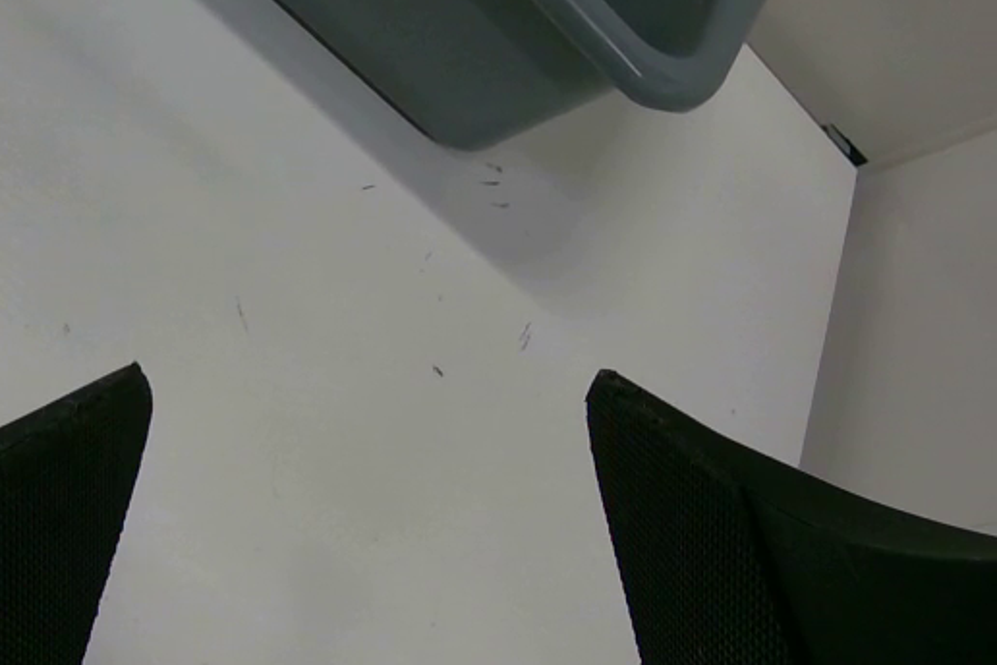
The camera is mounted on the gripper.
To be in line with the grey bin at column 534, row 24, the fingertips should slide 6 cm right.
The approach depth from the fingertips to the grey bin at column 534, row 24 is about 19 cm.
